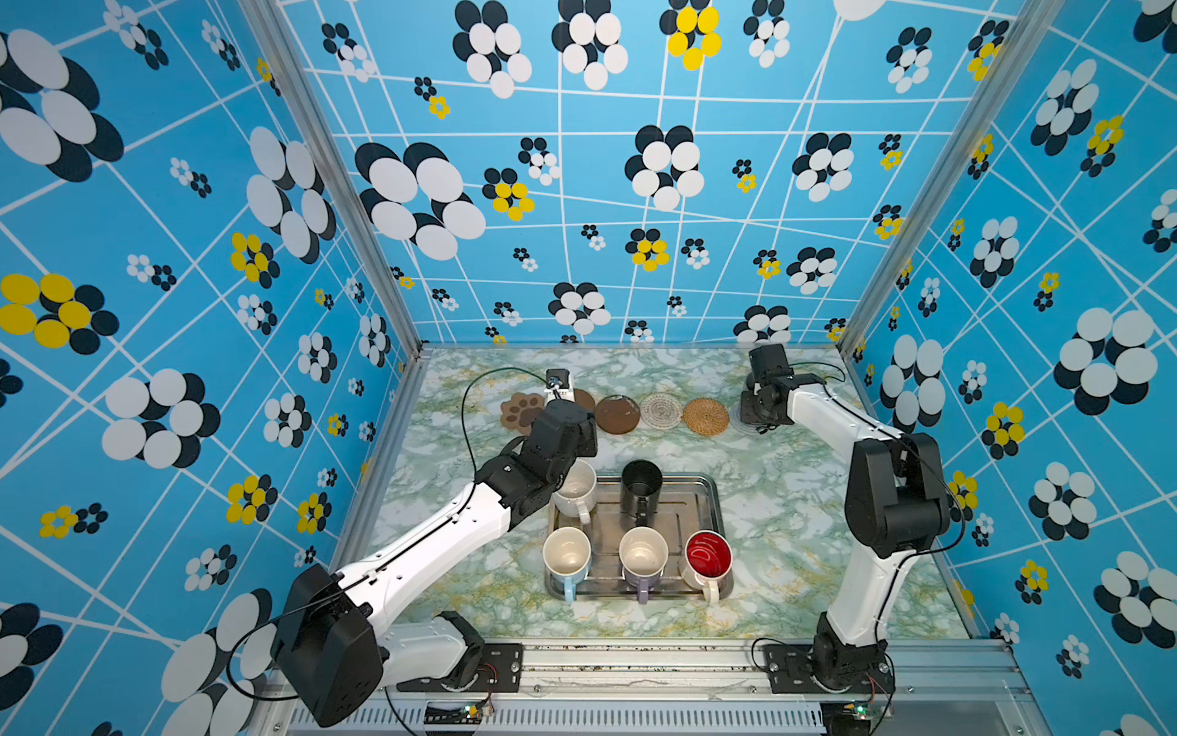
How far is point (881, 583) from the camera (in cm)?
57.0
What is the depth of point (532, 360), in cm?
119.8
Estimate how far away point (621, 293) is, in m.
1.15
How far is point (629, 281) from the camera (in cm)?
112.4
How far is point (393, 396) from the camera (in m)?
1.18
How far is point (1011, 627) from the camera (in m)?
0.77
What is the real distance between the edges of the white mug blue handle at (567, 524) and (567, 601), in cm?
12.4
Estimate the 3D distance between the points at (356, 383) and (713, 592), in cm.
85.5
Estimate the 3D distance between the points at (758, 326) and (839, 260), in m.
0.25
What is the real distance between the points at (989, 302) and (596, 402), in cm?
78.9
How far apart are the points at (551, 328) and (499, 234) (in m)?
0.29
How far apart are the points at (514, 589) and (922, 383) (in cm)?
95.3
